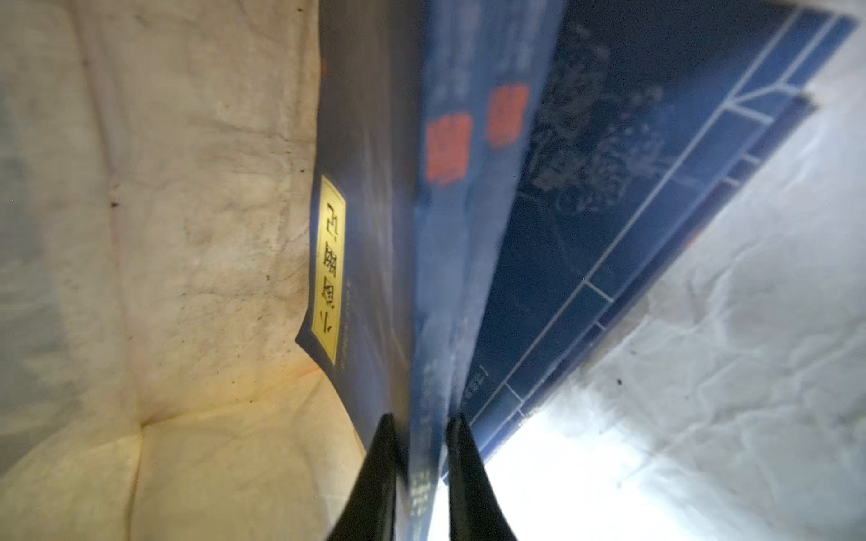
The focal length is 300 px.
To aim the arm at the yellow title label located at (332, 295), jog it 4.6 centimeters left and 0.8 centimeters up.
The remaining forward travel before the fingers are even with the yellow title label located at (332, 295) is 6.4 centimeters.
